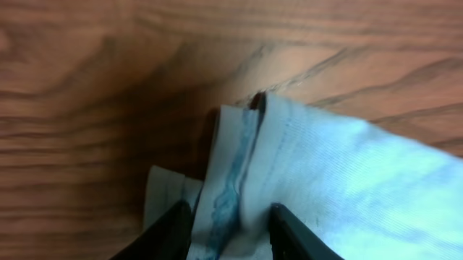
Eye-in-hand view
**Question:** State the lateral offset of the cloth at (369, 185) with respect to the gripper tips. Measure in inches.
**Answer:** Measured left/right from the fingertips, the cloth at (369, 185) sits 2.3 inches right.

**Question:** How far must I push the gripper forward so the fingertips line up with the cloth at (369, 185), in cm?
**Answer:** The forward offset of the cloth at (369, 185) from the gripper's fingertips along the approach axis is 0.7 centimeters.

